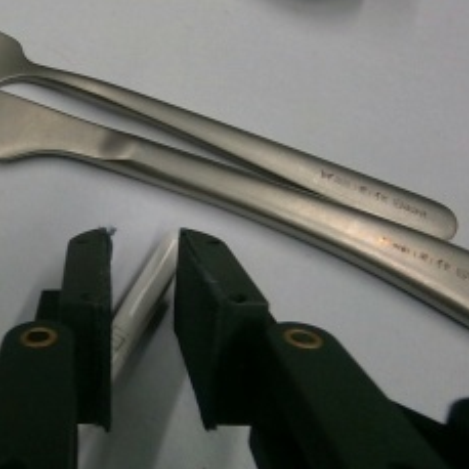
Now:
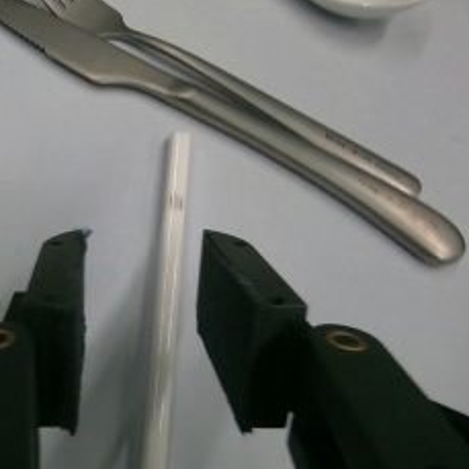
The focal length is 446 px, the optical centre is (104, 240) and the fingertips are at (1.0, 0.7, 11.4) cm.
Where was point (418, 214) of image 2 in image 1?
[465, 268]
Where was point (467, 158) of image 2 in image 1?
out of view
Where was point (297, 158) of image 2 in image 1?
[293, 218]
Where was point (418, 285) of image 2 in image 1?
out of view
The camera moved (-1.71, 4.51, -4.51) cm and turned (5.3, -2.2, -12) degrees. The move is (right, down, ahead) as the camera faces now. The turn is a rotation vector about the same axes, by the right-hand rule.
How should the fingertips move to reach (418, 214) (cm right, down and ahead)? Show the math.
In image 1: (465, 268)
Lens distortion: small
Corrected for the turn = (465, 268) rotated by (-5.3, 2.2, 12) degrees = (482, 392)
Parallax in y = 392 − 214 = 178 px
Pixels from centre = 392 − 240 = 152 px
Depth = (focal length × move down − pixels from centre × move ahead) / parallax = (446 × 4.51 − 152 × (-4.51)) / 178 = (2011.46 − (-685.52)) / 178 = 2696.98 / 178 = 15.2 cm
Right of the camera = (x − centre x) × depth / focal length = (418 − 104) × 15.2 / 446 = 10.7 cm
Down from the camera = (y − centre y) × depth / focal length = (214 − 240) × 15.2 / 446 = -0.9 cm
From the fingertips = (right, down, depth) − fingertips = (10.7, -0.9, 15.2) − (1.0, 0.7, 11.4) = (9.7, -1.6, 3.8) cm
Would closing now pinch that exact spot? no
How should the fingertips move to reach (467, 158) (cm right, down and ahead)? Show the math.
In image 1: out of view, so can't triangulate
Estimated depth ≈ 17.2 cm
Right of the camera ≈ 14.2 cm
Down from the camera ≈ -3.2 cm
From the fingertips = (right, down, depth) − fingertips = (14.2, -3.2, 17.2) − (1.0, 0.7, 11.4) = (13.2, -3.9, 5.8) cm
Would closing now pinch that exact spot? no
